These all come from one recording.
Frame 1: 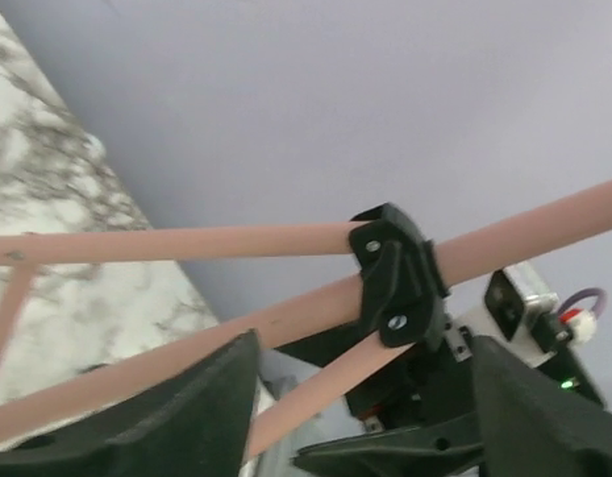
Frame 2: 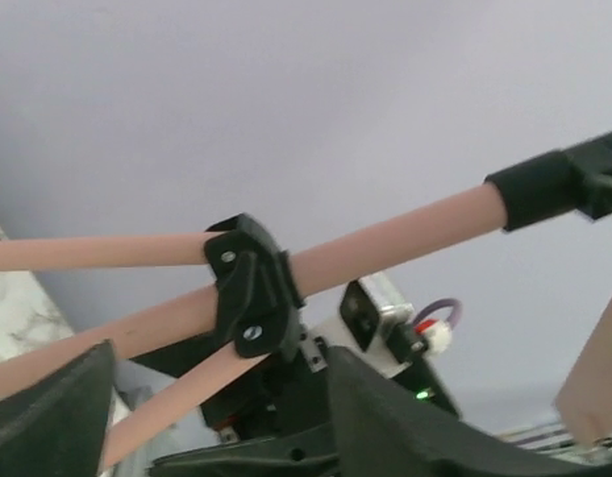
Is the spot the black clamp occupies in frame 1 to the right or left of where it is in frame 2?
right

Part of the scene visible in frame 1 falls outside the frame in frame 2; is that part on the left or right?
left

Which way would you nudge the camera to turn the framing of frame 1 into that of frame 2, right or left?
right

